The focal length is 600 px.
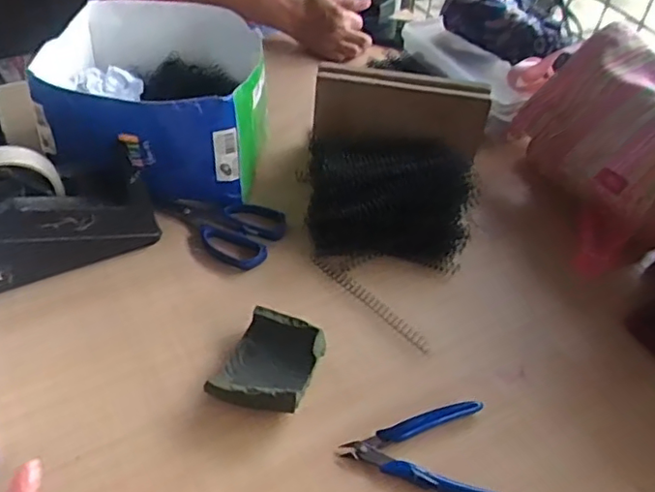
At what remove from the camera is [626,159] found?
0.61 meters

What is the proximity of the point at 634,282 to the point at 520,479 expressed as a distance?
33.8cm

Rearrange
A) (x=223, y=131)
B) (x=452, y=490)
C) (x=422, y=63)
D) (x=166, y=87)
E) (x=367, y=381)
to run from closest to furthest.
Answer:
(x=452, y=490), (x=367, y=381), (x=223, y=131), (x=166, y=87), (x=422, y=63)

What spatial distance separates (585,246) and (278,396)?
0.39m

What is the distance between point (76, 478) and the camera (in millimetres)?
458

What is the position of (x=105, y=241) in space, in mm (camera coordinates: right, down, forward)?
(-218, -4, 591)

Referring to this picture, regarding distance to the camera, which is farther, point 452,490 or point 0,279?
point 0,279

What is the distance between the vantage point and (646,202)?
0.67 metres

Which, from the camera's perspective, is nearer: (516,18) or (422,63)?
(516,18)

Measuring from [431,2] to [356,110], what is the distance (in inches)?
18.35

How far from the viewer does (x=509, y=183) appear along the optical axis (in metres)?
0.77

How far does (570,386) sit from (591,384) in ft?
0.07

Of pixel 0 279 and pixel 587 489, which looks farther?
pixel 0 279

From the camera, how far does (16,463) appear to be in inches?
18.13

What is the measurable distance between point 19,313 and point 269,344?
244 mm

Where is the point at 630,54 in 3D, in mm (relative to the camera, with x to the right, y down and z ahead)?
(310, -195, 619)

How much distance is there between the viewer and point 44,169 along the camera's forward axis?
55.1cm

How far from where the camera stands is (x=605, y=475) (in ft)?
1.65

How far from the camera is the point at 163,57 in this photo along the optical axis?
0.75 meters

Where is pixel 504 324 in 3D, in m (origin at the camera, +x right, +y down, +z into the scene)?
(0.177, 0.079, 0.603)

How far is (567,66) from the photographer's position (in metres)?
0.71

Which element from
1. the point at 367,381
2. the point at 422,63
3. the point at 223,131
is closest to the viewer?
the point at 367,381

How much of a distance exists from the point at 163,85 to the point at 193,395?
0.42 meters
